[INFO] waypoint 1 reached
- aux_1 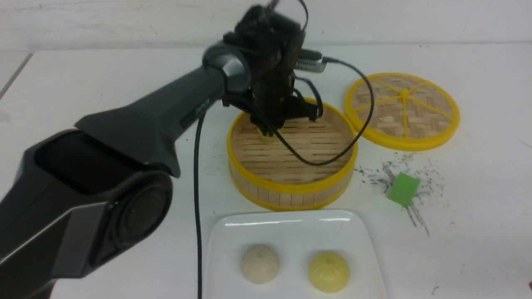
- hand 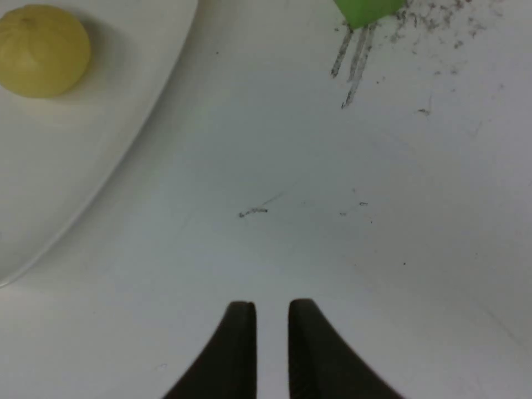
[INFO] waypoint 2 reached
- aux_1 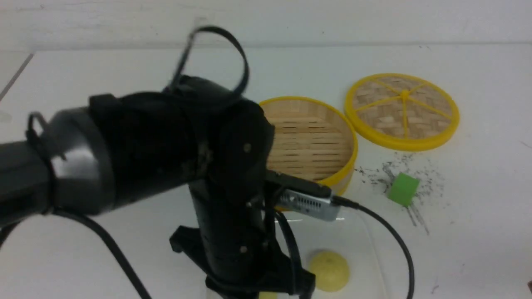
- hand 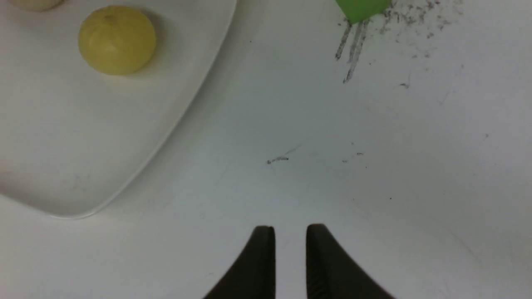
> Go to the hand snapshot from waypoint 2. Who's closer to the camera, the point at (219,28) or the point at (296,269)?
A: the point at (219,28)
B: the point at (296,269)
B: the point at (296,269)
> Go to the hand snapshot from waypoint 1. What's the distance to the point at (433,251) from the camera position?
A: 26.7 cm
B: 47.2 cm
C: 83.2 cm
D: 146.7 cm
A: 26.7 cm
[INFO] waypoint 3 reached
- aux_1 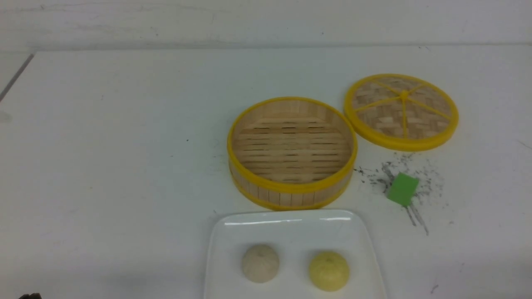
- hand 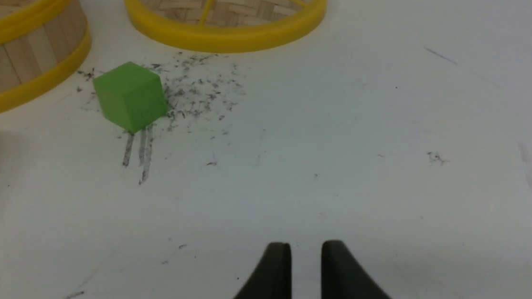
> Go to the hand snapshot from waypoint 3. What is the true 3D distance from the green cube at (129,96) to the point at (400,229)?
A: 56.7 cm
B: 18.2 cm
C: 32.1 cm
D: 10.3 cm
B: 18.2 cm
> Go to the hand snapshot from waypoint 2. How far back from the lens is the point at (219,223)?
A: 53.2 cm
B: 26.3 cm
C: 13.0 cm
B: 26.3 cm
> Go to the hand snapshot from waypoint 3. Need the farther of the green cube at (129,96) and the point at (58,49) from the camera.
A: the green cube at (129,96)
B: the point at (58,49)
B: the point at (58,49)
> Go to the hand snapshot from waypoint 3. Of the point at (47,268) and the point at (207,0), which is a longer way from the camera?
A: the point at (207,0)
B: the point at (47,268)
A: the point at (207,0)
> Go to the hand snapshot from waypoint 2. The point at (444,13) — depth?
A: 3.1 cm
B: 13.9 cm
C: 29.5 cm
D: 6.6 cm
C: 29.5 cm
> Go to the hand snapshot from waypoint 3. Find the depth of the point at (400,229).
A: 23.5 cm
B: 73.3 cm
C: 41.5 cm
A: 23.5 cm
